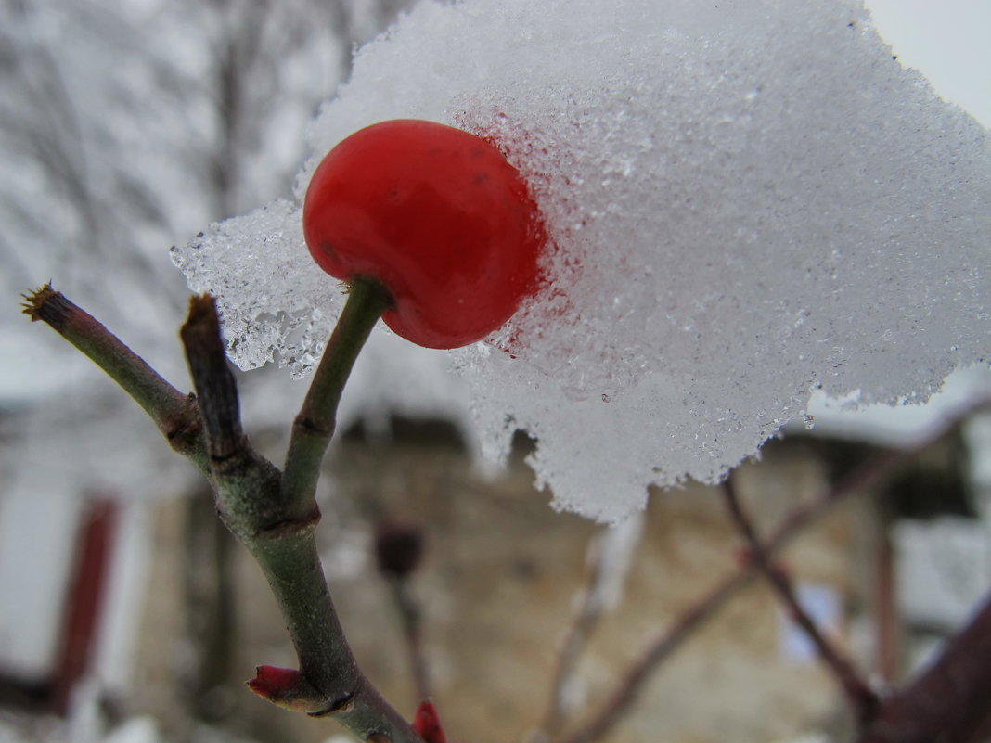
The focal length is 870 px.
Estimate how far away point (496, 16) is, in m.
0.06
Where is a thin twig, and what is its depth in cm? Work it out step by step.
Location: (799, 612)
Edges: (722, 485), (872, 717)
Size in pixels = sqrt((872 - 722)^2 + (717 - 485)^2) = 276 px
Actual size ≈ 3.4 cm
Distance = focal length * actual size / size in pixels = 870 * 3.4 / 276 = 10.7 cm
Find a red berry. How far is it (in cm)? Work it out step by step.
Location: (426, 228)
Edges: (327, 155), (521, 300)
Size in pixels = sqrt((521 - 327)^2 + (300 - 155)^2) = 242 px
Actual size ≈ 1.3 cm
Distance = focal length * actual size / size in pixels = 870 * 1.3 / 242 = 4.7 cm
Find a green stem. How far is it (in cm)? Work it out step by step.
Location: (328, 392)
Edges: (289, 507), (372, 279)
Size in pixels = sqrt((372 - 289)^2 + (507 - 279)^2) = 243 px
Actual size ≈ 1.2 cm
Distance = focal length * actual size / size in pixels = 870 * 1.2 / 243 = 4.3 cm
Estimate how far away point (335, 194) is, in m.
0.05
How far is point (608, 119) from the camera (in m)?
0.05
